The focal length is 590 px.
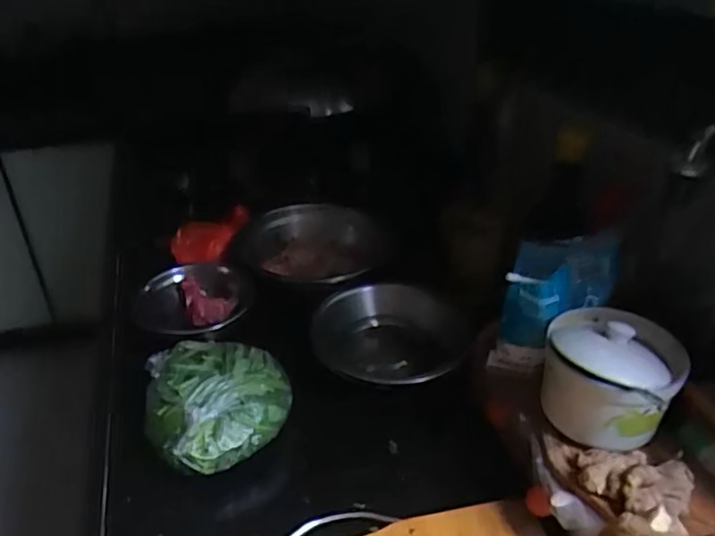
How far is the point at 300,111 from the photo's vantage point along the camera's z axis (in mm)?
949

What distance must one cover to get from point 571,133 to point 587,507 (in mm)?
386

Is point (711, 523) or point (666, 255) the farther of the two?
point (666, 255)

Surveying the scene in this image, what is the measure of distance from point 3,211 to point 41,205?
0.136m

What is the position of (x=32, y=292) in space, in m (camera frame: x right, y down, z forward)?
(-0.984, 0.074, 1.709)

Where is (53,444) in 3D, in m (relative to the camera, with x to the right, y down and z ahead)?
(-0.962, 0.558, 1.787)

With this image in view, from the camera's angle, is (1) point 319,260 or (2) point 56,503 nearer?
(1) point 319,260

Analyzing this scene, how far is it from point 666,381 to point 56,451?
1.854 meters

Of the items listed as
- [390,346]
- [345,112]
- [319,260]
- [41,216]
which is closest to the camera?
[390,346]

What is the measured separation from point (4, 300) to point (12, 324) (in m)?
0.085

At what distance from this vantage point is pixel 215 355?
59.6 cm

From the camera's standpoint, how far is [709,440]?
0.472 metres

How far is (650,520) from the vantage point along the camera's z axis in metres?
0.409

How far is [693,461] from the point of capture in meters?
0.473

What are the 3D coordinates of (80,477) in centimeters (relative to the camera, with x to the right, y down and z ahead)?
(-87.9, 66.6, 180.4)

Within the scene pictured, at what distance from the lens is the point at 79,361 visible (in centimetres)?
175.8

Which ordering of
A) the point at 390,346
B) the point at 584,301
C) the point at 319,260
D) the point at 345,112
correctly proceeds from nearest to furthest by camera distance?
1. the point at 584,301
2. the point at 390,346
3. the point at 319,260
4. the point at 345,112

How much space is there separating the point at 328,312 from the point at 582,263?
30.8cm

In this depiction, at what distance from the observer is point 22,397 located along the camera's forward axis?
177.7 centimetres

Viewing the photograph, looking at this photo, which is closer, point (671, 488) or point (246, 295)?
point (671, 488)

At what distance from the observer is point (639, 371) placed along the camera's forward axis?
1.478 feet

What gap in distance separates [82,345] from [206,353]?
1.345m

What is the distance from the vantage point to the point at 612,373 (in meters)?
0.447
